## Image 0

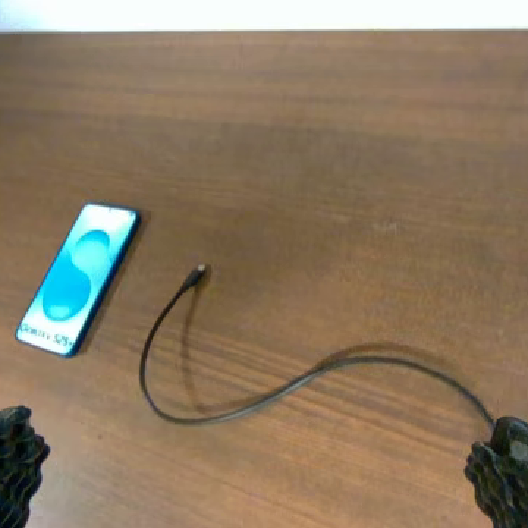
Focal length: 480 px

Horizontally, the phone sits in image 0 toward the left.
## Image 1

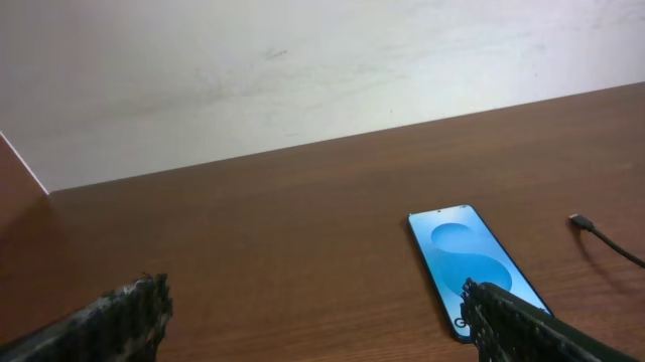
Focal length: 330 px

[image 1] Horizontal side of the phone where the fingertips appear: left
